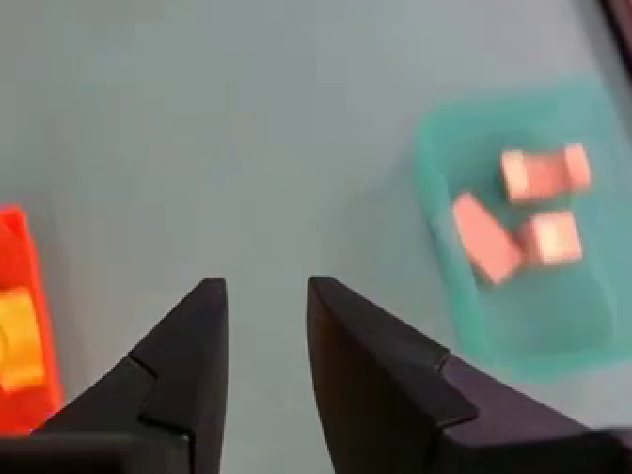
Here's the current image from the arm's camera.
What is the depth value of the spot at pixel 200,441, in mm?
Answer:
66 millimetres
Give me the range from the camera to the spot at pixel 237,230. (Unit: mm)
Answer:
459 millimetres
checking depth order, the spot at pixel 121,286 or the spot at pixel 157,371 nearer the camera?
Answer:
the spot at pixel 157,371
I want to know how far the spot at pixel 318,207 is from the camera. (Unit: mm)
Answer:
470 millimetres
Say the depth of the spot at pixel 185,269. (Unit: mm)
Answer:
447 millimetres
